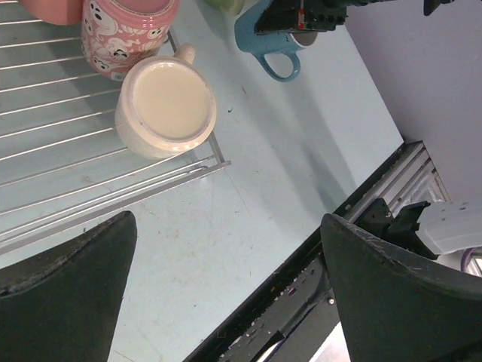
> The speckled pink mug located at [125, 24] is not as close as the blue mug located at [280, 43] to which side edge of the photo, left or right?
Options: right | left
right
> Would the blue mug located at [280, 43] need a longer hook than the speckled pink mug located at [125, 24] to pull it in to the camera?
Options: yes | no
yes
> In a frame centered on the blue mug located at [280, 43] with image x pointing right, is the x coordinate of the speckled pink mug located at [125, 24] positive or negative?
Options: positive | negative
negative
